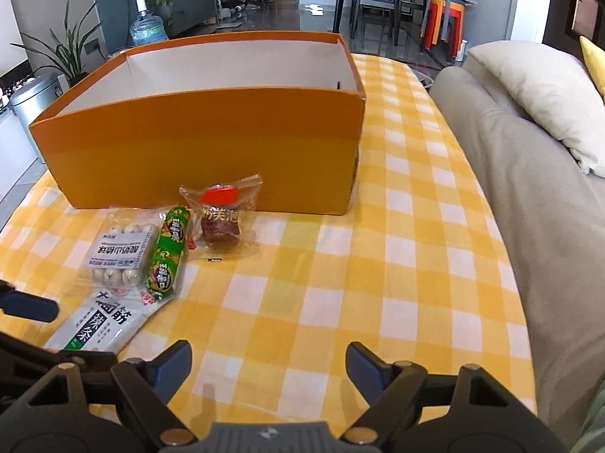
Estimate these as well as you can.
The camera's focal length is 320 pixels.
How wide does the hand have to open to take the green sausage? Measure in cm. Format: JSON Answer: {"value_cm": 2.3}
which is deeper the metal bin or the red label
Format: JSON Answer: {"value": "metal bin"}
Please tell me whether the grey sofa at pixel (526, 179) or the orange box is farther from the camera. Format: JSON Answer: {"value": "grey sofa"}
